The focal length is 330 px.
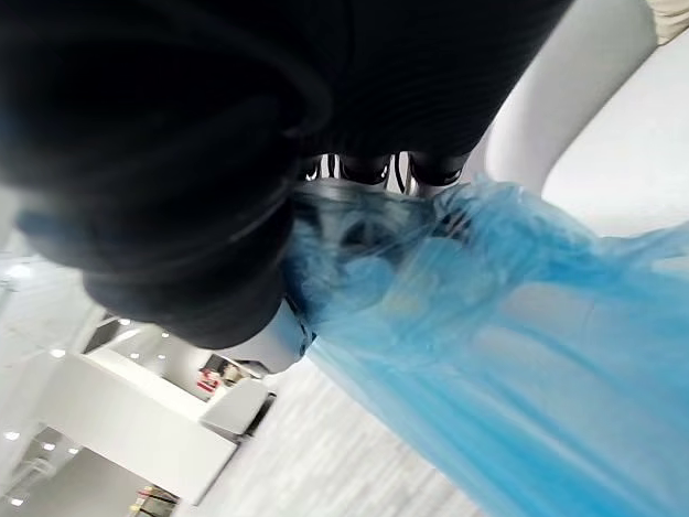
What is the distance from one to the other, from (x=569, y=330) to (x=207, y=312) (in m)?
0.12

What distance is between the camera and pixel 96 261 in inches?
2.02

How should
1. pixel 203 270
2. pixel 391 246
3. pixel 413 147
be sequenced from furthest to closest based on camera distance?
pixel 391 246 → pixel 413 147 → pixel 203 270

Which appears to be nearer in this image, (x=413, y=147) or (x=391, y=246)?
(x=413, y=147)

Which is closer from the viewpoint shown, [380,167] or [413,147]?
[413,147]

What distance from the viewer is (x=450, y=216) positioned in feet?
0.38

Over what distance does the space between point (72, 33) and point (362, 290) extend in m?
0.09

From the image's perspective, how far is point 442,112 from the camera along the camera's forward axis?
0.07m

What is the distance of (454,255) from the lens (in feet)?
0.38

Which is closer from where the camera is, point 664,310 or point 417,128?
point 417,128

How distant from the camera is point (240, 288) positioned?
0.225 feet

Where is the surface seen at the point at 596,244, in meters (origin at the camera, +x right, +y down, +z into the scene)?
(0.087, -0.005, 0.117)

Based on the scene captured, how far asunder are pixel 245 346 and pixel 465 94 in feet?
0.26

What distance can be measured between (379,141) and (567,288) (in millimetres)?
89

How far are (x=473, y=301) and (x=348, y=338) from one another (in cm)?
4.4

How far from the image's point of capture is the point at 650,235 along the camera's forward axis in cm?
15.0

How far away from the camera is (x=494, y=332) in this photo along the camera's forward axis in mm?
116

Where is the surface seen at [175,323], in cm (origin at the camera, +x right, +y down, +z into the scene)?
(-3.6, 1.4, 7.0)

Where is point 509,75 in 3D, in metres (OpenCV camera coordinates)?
(0.033, -0.036, 0.068)

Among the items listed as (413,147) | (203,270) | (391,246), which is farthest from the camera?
(391,246)

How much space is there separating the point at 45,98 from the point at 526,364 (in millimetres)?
152

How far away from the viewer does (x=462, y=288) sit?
0.372 ft

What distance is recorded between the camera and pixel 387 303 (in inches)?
4.24
